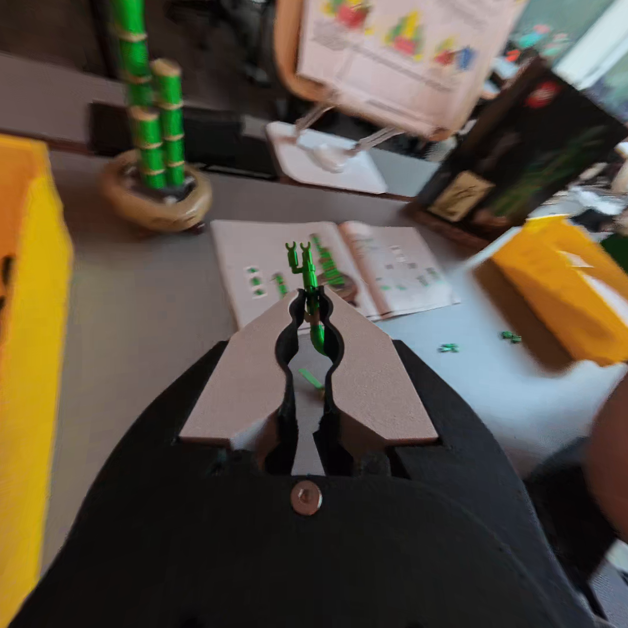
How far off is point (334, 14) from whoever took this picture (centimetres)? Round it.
30cm

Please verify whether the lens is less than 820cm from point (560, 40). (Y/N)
Y

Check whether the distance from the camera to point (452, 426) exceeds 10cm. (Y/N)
N

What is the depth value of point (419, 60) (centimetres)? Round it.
36cm

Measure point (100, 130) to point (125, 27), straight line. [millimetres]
222mm

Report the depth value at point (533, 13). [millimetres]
3643mm

